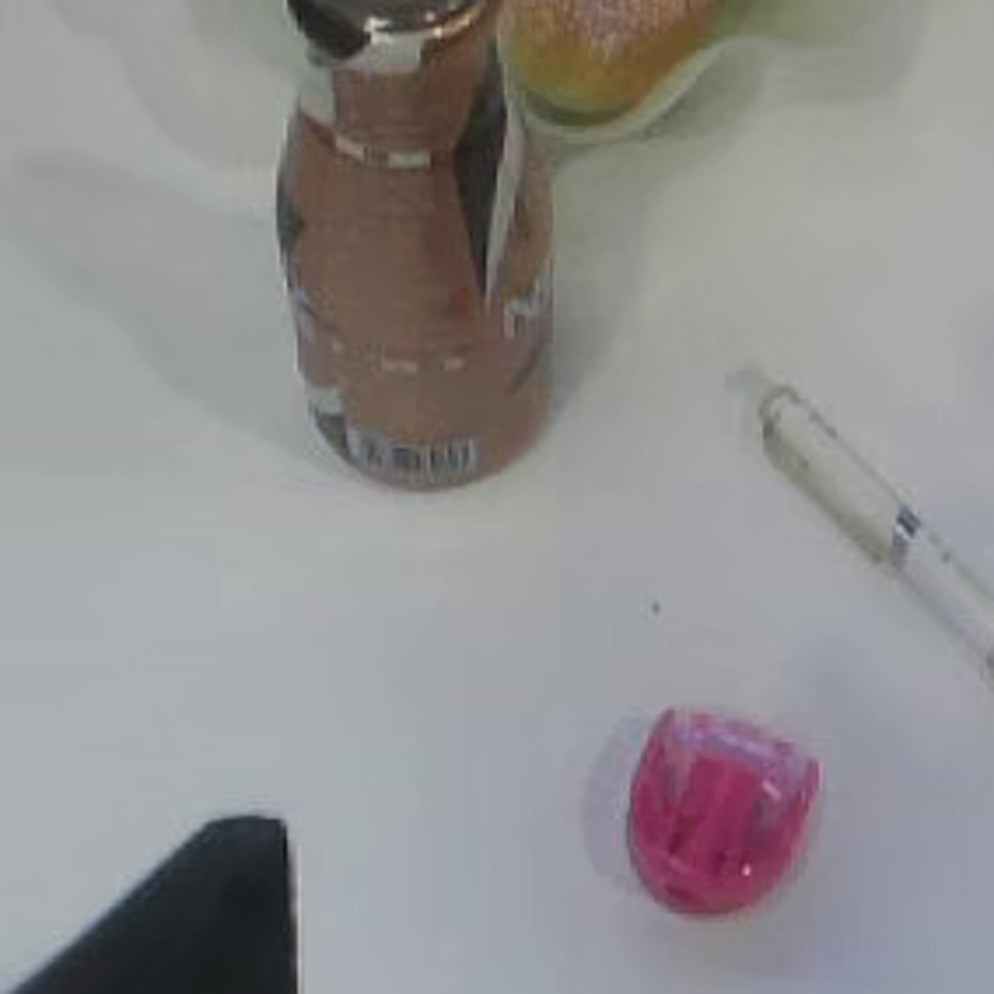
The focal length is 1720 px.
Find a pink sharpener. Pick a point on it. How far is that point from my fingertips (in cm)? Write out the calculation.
Where the fingertips would meet: at (704, 935), depth ~ 12.0 cm
Pink sharpener: at (712, 806), depth ~ 35.4 cm
Forward = object depth - fingertip depth = 35.4 - 12.0 = 23.4 cm
Right of the fingertips ~ 0.6 cm
Down from the fingertips ~ 3.5 cm
Distance = sqrt(forward**2 + right**2 + down**2) = sqrt(23.4**2 + 0.6**2 + 3.5**2) = 23.7 cm
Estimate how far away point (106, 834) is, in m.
0.360
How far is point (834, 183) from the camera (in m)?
0.465
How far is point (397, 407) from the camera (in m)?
0.372
